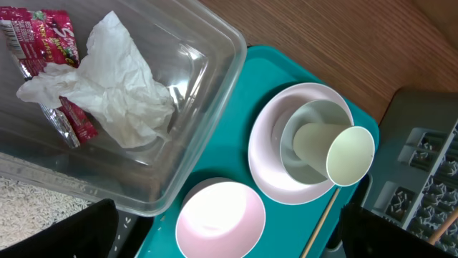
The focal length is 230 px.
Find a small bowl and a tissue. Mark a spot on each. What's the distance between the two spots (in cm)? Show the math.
Small bowl: pixel (222, 217), depth ≈ 33.6 cm
Tissue: pixel (111, 87), depth ≈ 24.0 cm
Offset in the image plane ≈ 20.4 cm
Depth offset = 33.6 - 24.0 = 9.6 cm
Total distance = √(offset in the image plane² + depth offset²) = √(20.4² + 9.6²) = 22.5 cm
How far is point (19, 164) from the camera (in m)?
0.18
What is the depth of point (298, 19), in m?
0.33
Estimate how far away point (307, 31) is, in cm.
34.2
